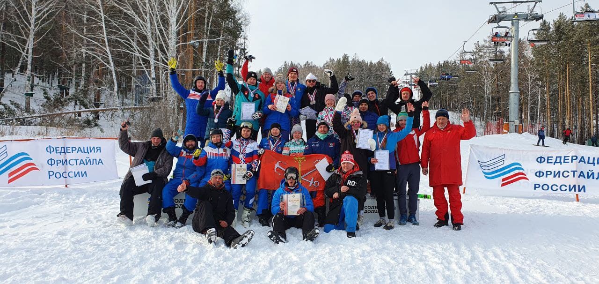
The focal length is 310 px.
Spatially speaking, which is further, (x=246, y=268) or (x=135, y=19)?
(x=135, y=19)

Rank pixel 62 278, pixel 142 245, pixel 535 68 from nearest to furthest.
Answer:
pixel 62 278 < pixel 142 245 < pixel 535 68

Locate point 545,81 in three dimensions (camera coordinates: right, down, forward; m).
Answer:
(27.54, -6.73, 34.69)

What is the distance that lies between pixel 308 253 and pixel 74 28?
885 inches

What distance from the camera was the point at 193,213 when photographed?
4.81 meters

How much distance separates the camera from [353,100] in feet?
21.1

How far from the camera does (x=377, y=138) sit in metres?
5.28

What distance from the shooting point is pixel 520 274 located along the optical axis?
3205 mm

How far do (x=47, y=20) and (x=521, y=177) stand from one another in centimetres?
3187

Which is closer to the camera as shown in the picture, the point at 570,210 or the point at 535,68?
the point at 570,210

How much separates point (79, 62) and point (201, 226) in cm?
2375

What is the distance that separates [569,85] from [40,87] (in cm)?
5183

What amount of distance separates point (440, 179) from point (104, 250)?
190 inches

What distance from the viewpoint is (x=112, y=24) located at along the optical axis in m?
18.7

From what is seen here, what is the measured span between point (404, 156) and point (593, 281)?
271 centimetres

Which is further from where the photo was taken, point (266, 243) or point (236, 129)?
point (236, 129)

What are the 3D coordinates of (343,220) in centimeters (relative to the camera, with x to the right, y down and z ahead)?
(68, 121, 478)

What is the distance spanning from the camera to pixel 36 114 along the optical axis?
67.2 ft

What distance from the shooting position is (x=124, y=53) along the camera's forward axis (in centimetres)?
2459

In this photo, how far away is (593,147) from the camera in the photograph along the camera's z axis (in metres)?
20.3

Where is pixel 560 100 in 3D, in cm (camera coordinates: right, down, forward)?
(2779, -435, 3294)

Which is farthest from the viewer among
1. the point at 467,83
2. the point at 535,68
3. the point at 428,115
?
the point at 467,83

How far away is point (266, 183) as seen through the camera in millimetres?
5070
